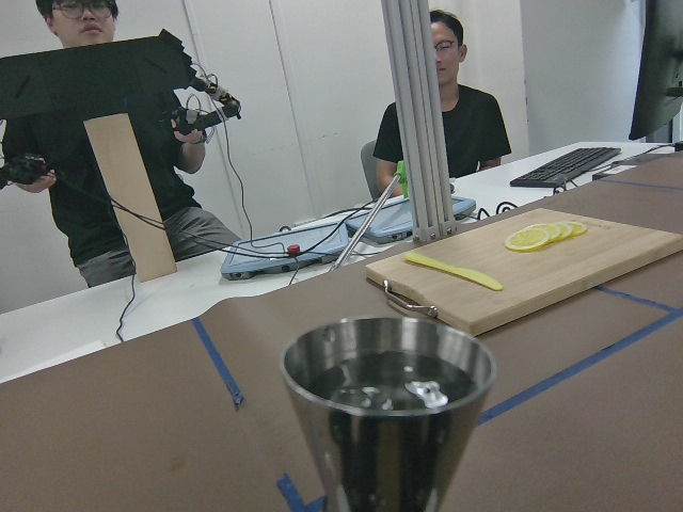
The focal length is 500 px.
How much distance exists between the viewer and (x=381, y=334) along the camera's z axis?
0.506 ft

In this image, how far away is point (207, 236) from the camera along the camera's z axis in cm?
151.0

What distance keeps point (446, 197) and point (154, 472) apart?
566 millimetres

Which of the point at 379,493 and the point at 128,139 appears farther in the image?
the point at 128,139

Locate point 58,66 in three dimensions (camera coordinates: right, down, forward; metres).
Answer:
(-0.602, -0.408, 1.048)

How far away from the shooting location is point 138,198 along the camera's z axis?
1176 mm

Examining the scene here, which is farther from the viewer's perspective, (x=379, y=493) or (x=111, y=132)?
(x=111, y=132)

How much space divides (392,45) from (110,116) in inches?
28.39

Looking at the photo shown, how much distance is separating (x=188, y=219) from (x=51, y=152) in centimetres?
41.0

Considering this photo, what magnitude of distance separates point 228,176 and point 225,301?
77.10 inches

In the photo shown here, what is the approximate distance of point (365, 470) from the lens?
116mm

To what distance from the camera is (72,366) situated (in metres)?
0.608

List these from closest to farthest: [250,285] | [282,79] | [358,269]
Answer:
[358,269]
[250,285]
[282,79]

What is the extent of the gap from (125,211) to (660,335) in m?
1.088

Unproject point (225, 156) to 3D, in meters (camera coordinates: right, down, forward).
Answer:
(-0.593, -0.523, 2.529)

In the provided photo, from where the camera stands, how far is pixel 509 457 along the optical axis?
346mm

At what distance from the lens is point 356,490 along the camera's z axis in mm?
119

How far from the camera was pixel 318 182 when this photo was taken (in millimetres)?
2791

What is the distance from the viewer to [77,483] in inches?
15.82

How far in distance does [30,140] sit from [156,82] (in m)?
0.521

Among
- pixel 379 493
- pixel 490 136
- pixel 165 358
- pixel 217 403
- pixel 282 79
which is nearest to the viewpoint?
pixel 379 493

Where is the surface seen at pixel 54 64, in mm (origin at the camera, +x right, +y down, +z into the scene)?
(-607, -411, 1045)

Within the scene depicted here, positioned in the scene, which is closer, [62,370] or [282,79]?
[62,370]
